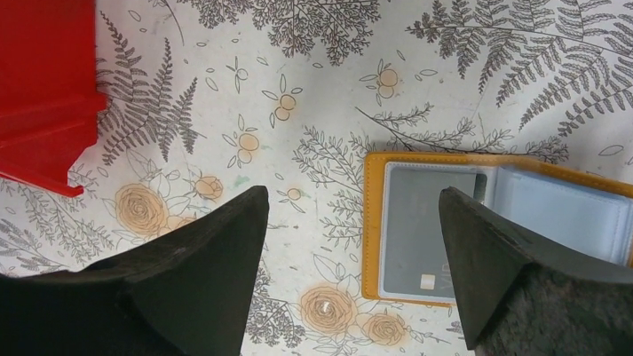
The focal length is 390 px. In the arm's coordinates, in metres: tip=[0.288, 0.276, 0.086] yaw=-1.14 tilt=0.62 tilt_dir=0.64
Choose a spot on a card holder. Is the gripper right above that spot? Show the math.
Card holder: pixel (519, 185)
Going straight down, the gripper lands at: (374, 142)
Offset right in the picture ≈ 0.079 m
Offset up in the picture ≈ -0.017 m
Picture right, in the arm's axes = (cos(yaw), sin(yaw)) = (cos(-1.14), sin(-1.14)) = (0.418, -0.909)
Picture up, in the arm's axes = (-sin(yaw), cos(yaw)) = (0.909, 0.418)
Move = offset right * picture right + offset up * picture up = 0.079 * (0.418, -0.909) + (-0.017) * (0.909, 0.418) = (0.018, -0.079) m
New position = tip + move = (0.288, 0.276) + (0.018, -0.079) = (0.306, 0.197) m
Length of the move = sqrt(0.018^2 + (-0.079)^2) = 0.081 m
Lined up (within 0.02 m)? 0.081 >= 0.02, so no
